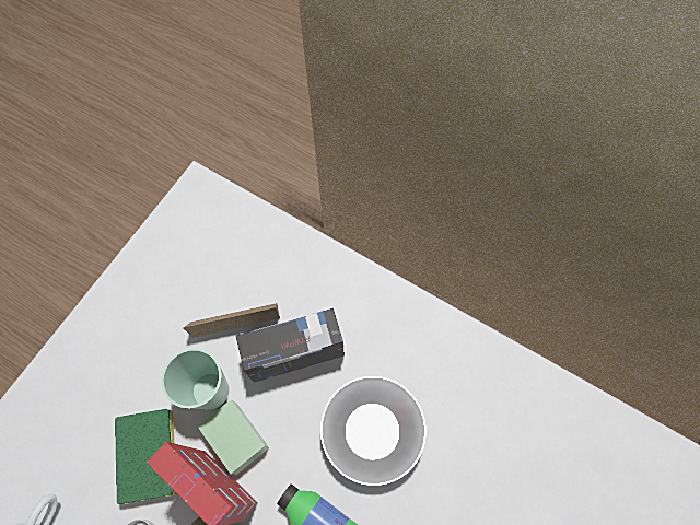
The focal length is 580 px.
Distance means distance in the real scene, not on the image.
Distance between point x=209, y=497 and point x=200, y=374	0.23 m
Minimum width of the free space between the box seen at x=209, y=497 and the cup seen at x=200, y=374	0.04 m
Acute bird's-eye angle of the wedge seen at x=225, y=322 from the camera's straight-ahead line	78 degrees
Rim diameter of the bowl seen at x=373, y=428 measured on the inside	0.13 m
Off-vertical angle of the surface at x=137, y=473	90 degrees
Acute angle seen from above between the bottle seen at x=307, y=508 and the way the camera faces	54 degrees
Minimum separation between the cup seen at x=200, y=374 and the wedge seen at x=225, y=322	0.05 m
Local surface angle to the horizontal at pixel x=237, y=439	0 degrees
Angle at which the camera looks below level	69 degrees
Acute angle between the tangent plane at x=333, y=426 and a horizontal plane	45 degrees
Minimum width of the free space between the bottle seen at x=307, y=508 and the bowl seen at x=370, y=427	0.04 m
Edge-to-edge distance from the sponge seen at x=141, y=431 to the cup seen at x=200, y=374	0.03 m
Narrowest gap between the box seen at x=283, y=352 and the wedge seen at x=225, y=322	0.03 m
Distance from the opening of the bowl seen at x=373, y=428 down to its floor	0.04 m
